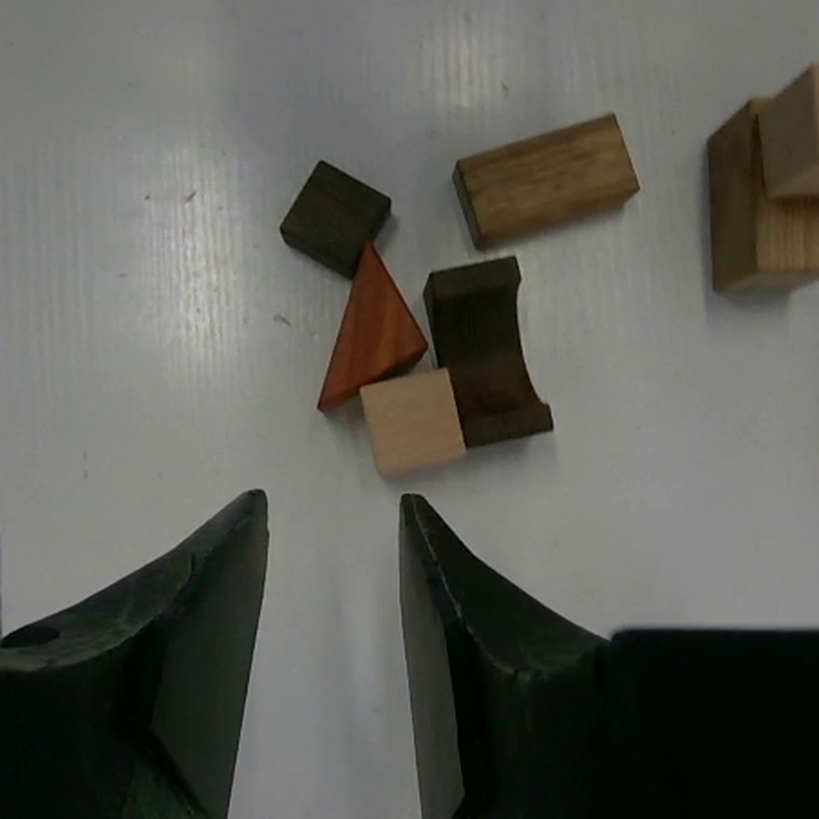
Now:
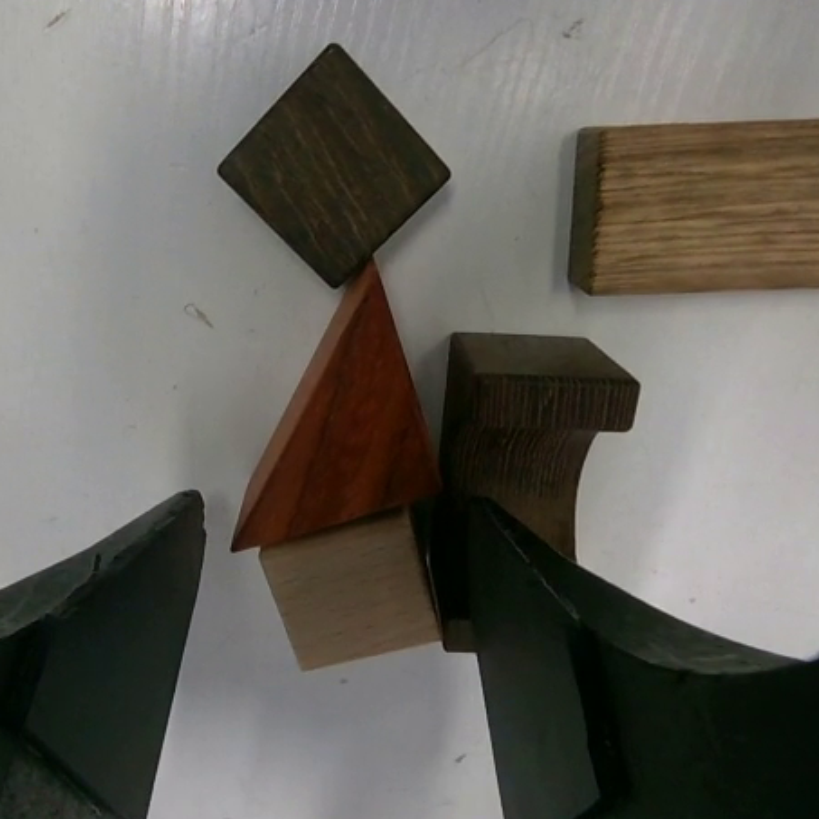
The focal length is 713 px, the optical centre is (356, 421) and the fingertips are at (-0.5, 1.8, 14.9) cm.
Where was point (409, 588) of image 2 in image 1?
[439, 406]
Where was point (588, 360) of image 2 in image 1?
[490, 259]
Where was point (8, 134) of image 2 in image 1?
[172, 255]
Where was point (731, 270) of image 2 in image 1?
[549, 205]
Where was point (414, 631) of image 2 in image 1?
[449, 433]
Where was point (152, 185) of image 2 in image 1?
[246, 258]
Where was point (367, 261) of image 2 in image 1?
[363, 249]
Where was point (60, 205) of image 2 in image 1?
[201, 281]
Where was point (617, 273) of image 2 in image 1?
[491, 222]
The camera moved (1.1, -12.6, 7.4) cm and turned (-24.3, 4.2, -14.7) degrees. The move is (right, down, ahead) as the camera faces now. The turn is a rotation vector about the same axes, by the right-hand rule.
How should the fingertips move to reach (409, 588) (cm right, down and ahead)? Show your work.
Match in image 1: (439, 406)
Lens distortion: small
Corrected for the turn = (439, 406) rotated by (24.3, -4.2, 14.7) degrees = (435, 104)
Shift in y = 104 - 588 = -484 px
Pixels from centre = 104 - 421 = -317 px
Depth = (focal length * move down - pixels from centre * move ahead) / shift = (713 * (-12.6) - (-317) * 7.4) / (-484) = (-8983.8 - (-2345.8)) / (-484) = -6638 / (-484) = 13.7 cm
Right of the camera = (x - centre x) * depth / focal length = (409 - 356) * 13.7 / 713 = 1.0 cm
Down from the camera = (y - centre y) * depth / focal length = (588 - 421) * 13.7 / 713 = 3.2 cm
Offset = (right, down, depth) - fingertips = (1.0, 3.2, 13.7) - (-0.5, 1.8, 14.9) = (1.5, 1.4, -1.2) cm
If I closed now, would that point be between the fingertips? yes
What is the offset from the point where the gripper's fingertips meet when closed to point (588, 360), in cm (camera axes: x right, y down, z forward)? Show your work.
Match in image 1: (490, 259)
Lens distortion: small
Corrected for the turn = (490, 259) rotated by (24.3, -4.2, 14.7) degrees = (545, -63)
Shift in y = -63 - 360 = -423 px
Pixels from centre = -63 - 421 = -484 px
Depth = (focal length * move down - pixels from centre * move ahead) / shift = (713 * (-12.6) - (-484) * 7.4) / (-423) = (-8983.8 - (-3581.6)) / (-423) = -5402.2 / (-423) = 12.8 cm
Right of the camera = (x - centre x) * depth / focal length = (588 - 356) * 12.8 / 713 = 4.2 cm
Down from the camera = (y - centre y) * depth / focal length = (360 - 421) * 12.8 / 713 = -1.1 cm
Offset = (right, down, depth) - fingertips = (4.2, -1.1, 12.8) - (-0.5, 1.8, 14.9) = (4.7, -2.9, -2.1) cm
If I closed now, would that point be between the fingertips? no
